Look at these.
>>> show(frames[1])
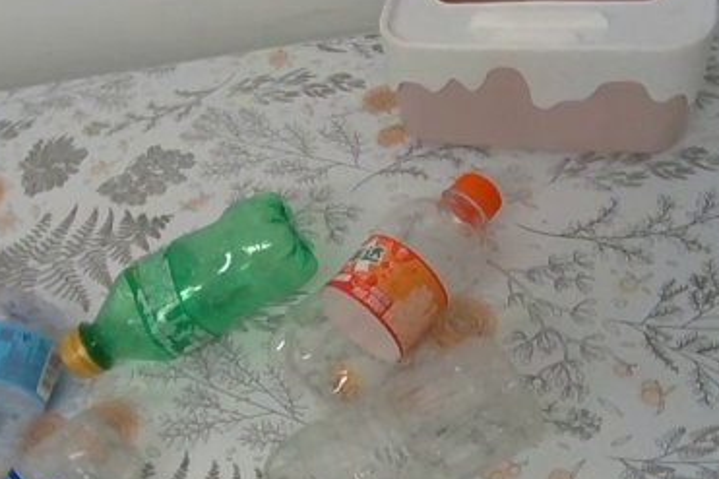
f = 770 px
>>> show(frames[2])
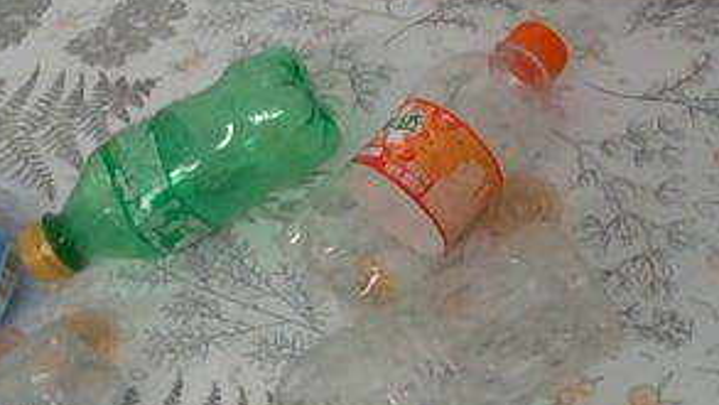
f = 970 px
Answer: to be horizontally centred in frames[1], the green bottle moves right.
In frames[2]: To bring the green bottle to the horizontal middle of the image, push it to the right.
